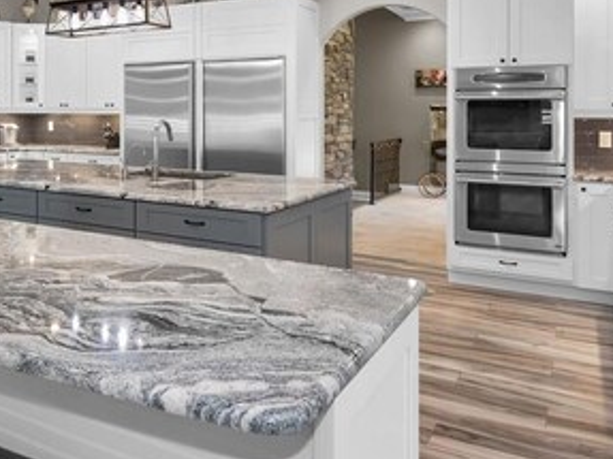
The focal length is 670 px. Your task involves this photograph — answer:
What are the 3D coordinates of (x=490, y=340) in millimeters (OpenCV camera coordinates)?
(1021, 615, 4092)

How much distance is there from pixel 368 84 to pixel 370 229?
187 inches

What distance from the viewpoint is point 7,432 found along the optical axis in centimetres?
150

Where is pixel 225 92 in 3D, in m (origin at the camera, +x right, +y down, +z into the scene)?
(-0.75, -1.26, 6.01)

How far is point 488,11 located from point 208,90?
2.52 metres

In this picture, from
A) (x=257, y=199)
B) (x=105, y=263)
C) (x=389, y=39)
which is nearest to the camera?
(x=105, y=263)

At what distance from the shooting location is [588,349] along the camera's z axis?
4.02 m

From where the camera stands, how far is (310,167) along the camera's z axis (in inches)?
250

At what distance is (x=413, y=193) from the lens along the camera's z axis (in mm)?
11180

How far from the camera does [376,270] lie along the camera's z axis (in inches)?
221

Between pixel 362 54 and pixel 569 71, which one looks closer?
pixel 569 71

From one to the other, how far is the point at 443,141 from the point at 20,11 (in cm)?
672

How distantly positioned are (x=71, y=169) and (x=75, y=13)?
1.08 m

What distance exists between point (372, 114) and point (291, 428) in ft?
36.2

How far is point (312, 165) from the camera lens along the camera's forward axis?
6375mm

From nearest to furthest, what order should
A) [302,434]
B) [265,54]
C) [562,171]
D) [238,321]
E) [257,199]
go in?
[302,434]
[238,321]
[257,199]
[562,171]
[265,54]

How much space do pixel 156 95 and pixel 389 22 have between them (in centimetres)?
626

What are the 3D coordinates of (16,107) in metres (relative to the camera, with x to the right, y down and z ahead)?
(-3.25, -1.36, 7.07)

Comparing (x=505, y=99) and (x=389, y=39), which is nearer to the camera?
(x=505, y=99)

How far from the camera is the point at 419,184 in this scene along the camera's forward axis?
11.2 meters

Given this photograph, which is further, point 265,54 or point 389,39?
point 389,39

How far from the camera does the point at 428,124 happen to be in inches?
445

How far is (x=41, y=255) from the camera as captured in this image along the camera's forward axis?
198 cm
